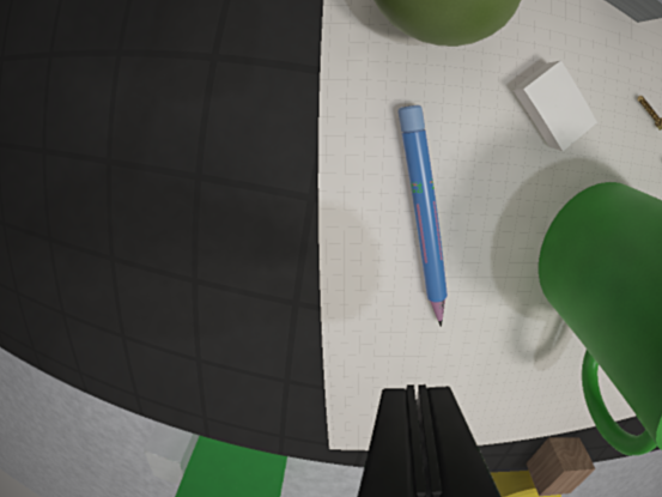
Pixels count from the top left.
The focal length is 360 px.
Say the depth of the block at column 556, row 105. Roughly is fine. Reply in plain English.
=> It's roughly 12 centimeters from the lens.
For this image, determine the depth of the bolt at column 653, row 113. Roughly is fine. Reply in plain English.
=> 12 centimeters from the camera.
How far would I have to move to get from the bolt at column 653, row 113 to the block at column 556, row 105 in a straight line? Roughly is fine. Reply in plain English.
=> Roughly 7 centimeters.
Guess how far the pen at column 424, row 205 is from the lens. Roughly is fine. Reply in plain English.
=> 15 centimeters from the camera.
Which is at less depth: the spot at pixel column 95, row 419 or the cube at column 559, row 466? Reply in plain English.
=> The cube at column 559, row 466 is closer to the camera.
